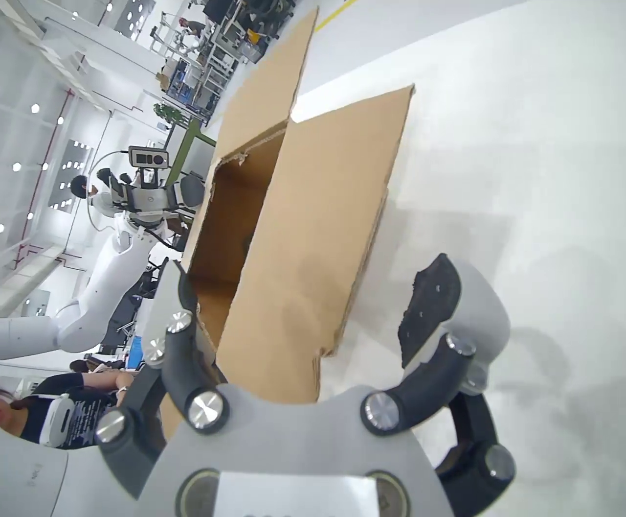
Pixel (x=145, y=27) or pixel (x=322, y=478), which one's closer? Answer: pixel (x=322, y=478)
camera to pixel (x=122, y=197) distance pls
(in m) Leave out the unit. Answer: 0.362
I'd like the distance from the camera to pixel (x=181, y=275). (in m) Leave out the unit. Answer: 0.100
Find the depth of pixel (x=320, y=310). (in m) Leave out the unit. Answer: 0.131
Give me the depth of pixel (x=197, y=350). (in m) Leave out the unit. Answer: 0.078
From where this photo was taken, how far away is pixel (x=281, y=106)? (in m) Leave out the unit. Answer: 0.218
